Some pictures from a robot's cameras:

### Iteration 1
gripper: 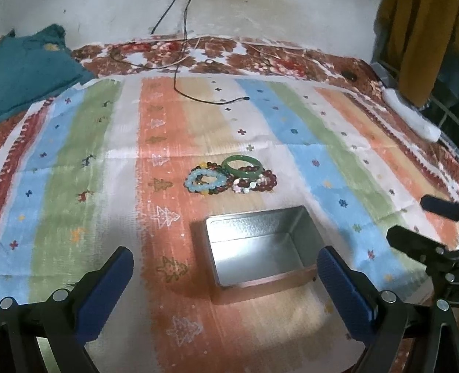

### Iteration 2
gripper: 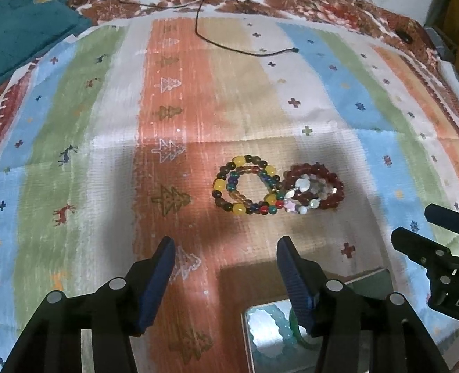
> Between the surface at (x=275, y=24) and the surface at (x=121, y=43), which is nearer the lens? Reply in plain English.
The surface at (x=121, y=43), it seems.
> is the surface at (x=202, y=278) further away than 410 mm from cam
nope
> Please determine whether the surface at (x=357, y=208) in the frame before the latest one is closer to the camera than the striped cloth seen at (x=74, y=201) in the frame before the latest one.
nope
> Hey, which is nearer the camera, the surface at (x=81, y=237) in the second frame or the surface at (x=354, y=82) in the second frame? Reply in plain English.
the surface at (x=81, y=237) in the second frame
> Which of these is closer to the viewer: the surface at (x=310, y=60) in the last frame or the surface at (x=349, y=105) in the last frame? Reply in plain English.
Closer: the surface at (x=349, y=105) in the last frame
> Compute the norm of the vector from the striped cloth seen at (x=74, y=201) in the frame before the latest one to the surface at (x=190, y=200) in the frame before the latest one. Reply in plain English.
Roughly 203 mm in a straight line.
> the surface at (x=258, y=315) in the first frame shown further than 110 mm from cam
yep
